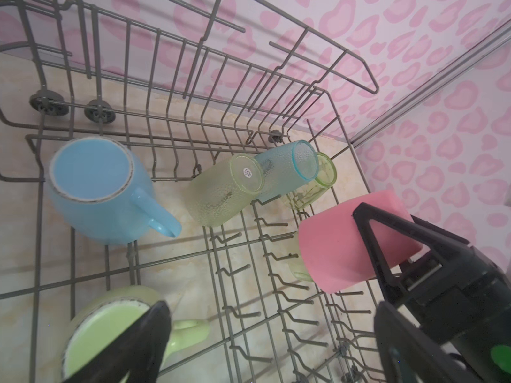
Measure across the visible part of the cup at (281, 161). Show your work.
Real size ≈ 6.5 cm
Endpoints: (276, 146), (291, 190)
Size in the image = √((291 - 276)² + (190 - 146)²) = 46 px
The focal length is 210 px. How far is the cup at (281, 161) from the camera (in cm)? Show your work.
Depth = focal length · real size / size in the image = 210 · 6.5 / 46 = 29.7 cm
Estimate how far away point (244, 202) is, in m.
0.28
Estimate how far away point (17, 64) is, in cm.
29.3
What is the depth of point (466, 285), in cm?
13.1
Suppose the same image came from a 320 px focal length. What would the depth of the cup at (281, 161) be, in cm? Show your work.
Depth = focal length · real size / size in the image = 320 · 6.5 / 46 = 45.2 cm
